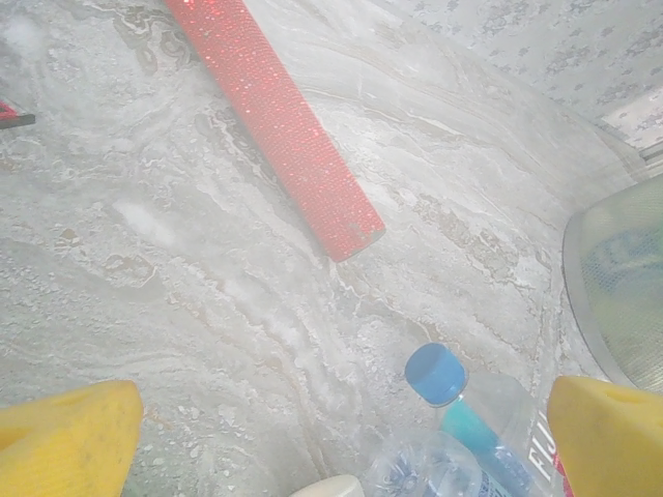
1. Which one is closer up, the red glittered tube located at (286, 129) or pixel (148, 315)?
pixel (148, 315)
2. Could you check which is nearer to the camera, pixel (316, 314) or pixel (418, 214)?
pixel (316, 314)
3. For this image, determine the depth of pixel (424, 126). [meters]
0.350 m
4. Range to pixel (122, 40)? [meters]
0.228 m
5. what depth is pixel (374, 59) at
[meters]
0.342 m
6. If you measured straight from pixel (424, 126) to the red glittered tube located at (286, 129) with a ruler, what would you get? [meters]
0.168 m
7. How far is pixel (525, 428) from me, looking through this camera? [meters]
0.226 m
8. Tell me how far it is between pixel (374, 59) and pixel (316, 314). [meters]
0.228 m
